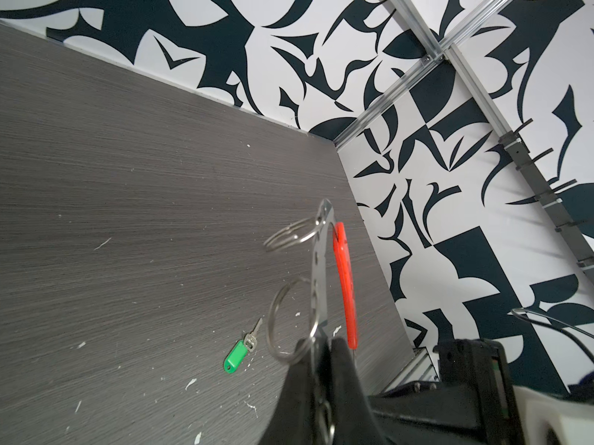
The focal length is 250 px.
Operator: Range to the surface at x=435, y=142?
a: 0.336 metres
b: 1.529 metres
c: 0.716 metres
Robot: c: 0.716 metres
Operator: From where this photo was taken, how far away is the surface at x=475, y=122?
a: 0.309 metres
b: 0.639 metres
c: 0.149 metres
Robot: b: 0.639 metres
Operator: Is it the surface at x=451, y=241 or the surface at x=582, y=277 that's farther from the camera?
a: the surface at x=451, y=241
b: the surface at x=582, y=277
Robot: a: the surface at x=451, y=241
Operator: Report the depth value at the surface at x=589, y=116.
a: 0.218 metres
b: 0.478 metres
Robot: b: 0.478 metres
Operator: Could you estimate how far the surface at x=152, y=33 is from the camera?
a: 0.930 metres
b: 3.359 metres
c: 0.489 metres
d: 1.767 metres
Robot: c: 0.489 metres
